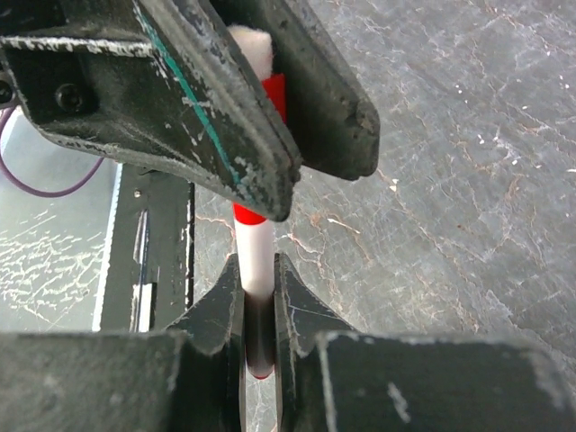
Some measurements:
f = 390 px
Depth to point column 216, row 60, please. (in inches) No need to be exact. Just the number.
3

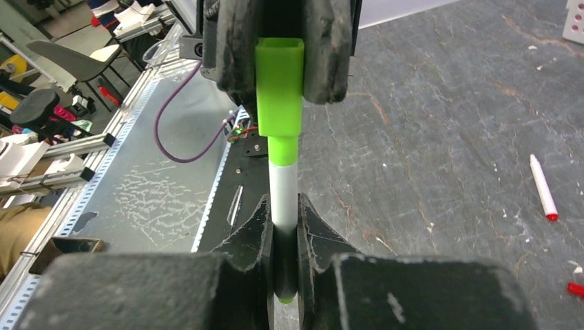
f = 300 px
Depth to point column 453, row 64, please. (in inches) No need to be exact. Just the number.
19

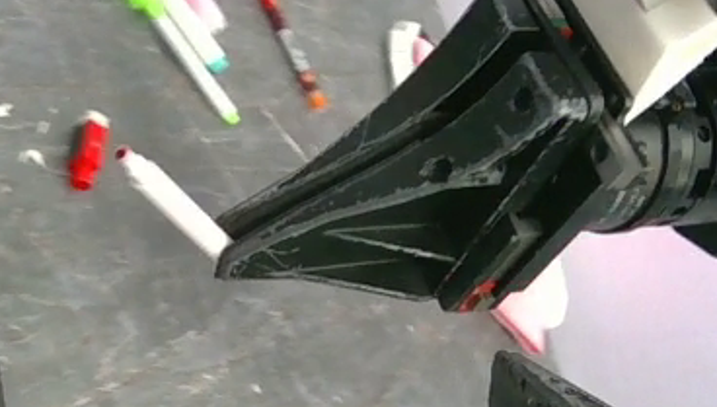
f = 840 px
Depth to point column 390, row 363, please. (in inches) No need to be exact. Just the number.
22

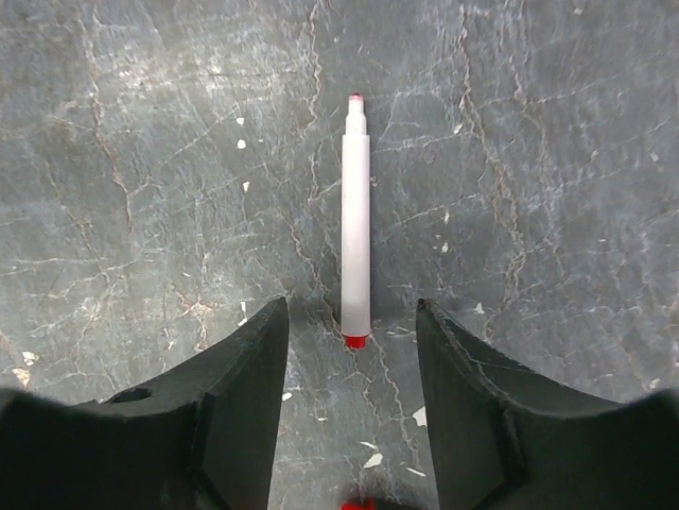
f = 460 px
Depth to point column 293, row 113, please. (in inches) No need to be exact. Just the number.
6

